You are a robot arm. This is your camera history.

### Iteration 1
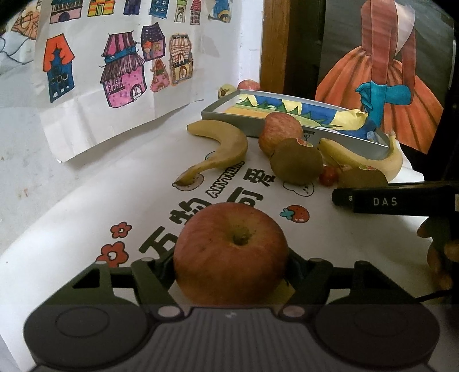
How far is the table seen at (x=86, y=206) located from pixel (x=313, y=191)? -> approx. 269 millimeters
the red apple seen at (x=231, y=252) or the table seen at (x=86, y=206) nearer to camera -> the red apple

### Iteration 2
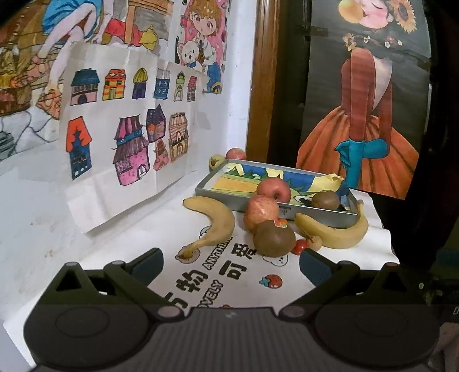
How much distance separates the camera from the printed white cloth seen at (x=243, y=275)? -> approx. 277 millimeters
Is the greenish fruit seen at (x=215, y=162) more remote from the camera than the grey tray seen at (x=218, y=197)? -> yes
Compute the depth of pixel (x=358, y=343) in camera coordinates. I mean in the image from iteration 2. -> approx. 36 millimeters

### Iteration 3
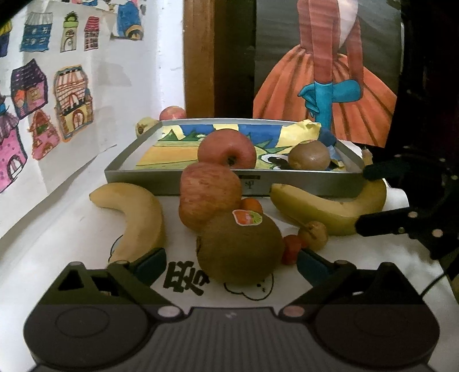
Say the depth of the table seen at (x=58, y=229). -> approx. 190 millimeters
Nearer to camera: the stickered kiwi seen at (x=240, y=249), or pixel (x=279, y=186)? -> the stickered kiwi seen at (x=240, y=249)
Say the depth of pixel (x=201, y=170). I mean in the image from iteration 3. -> approx. 175 millimeters

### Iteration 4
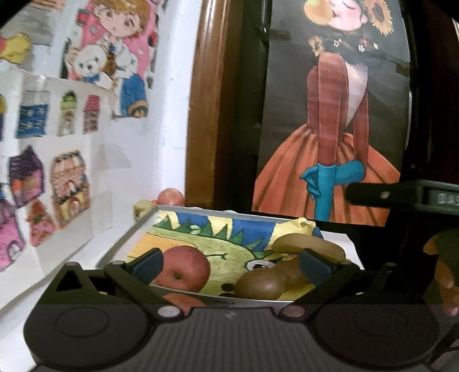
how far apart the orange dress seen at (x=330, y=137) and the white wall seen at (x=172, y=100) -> approx. 532 millimeters
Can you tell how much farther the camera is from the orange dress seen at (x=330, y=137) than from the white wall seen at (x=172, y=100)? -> approx. 170 millimeters
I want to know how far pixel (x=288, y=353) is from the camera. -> approx. 39 millimeters
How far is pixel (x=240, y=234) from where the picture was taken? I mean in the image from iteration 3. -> approx. 138 millimeters
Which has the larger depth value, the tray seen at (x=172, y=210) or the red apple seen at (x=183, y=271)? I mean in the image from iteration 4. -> the tray
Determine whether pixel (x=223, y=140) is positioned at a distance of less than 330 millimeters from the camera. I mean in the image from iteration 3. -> yes
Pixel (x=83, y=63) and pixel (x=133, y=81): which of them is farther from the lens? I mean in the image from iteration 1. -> pixel (x=133, y=81)
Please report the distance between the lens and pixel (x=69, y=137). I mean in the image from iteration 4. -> approx. 231 millimeters
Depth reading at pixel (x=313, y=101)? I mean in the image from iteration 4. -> approx. 639 millimeters
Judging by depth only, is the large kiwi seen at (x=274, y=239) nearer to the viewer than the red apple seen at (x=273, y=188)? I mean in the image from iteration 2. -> yes
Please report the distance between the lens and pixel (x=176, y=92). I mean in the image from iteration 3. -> approx. 502 millimeters
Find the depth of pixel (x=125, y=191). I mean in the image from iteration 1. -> approx. 227 millimeters
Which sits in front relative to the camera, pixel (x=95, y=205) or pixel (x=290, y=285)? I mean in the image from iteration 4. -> pixel (x=290, y=285)
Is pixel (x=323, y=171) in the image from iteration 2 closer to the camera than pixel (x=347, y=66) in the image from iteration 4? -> no
